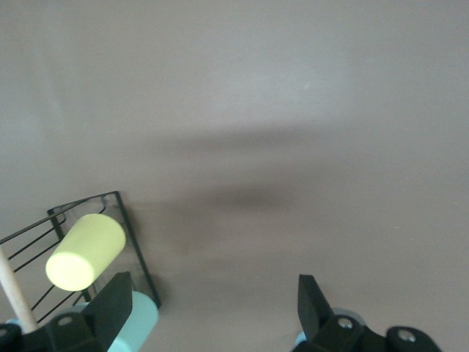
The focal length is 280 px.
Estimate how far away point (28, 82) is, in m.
0.44
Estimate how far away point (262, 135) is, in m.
0.43
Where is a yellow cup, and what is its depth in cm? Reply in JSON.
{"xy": [95, 240], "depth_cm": 37.0}
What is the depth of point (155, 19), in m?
0.41
